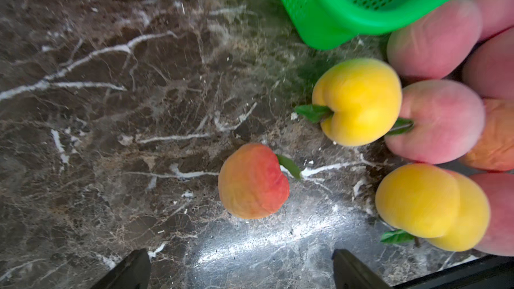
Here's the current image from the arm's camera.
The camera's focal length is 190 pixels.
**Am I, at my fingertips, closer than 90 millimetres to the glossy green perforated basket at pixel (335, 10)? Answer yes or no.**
No

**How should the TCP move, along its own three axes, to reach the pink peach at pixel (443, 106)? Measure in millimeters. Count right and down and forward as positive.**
[+188, -42, +111]

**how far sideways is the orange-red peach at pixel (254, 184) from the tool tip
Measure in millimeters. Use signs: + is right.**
+12

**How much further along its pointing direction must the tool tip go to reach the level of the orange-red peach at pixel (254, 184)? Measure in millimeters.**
74

